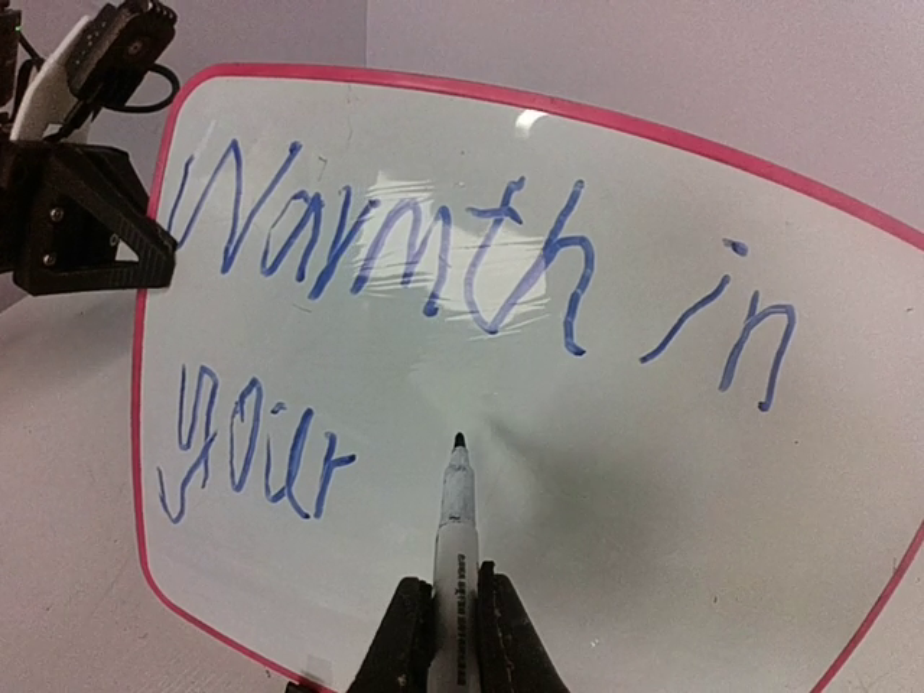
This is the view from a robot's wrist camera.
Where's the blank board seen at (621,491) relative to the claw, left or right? That's right.
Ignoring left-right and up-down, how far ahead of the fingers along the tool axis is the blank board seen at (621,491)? Looks like 2 inches.
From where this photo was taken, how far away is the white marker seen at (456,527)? 4 inches or so.
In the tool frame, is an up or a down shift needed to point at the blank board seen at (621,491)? You'd move down.
